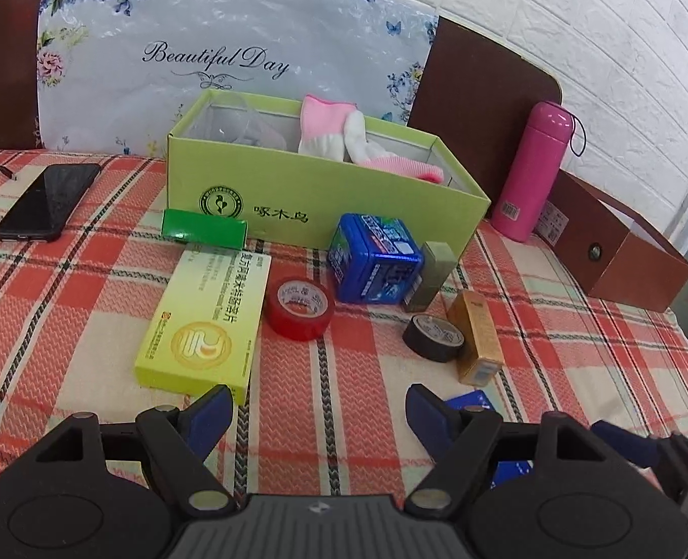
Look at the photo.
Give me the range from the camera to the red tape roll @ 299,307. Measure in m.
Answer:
0.264
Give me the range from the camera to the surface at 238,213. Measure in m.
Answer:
0.303
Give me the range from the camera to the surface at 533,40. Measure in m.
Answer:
0.392
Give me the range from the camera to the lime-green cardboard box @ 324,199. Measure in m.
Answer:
0.304
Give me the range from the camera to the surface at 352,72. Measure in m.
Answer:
0.391
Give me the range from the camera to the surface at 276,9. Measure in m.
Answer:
0.333
